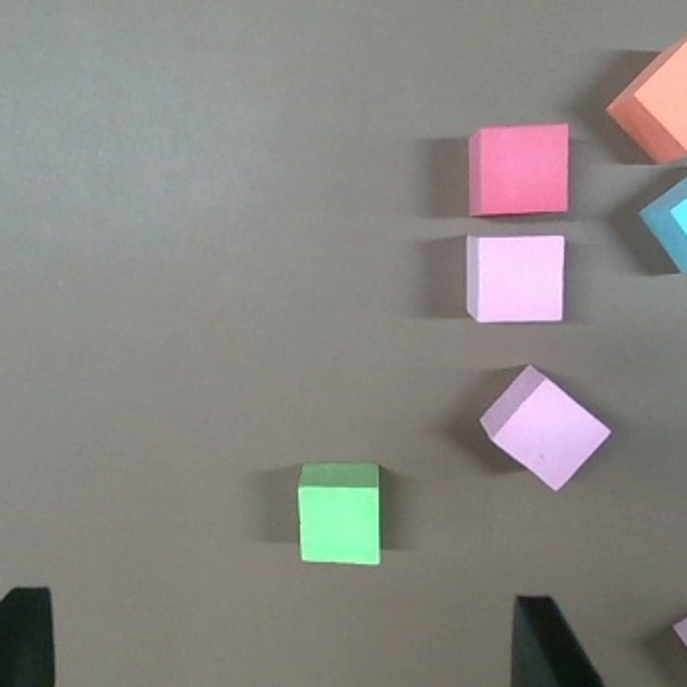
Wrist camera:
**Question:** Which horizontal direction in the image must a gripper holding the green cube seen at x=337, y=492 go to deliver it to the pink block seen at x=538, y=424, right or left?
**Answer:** right

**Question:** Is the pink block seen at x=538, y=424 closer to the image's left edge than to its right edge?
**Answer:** no

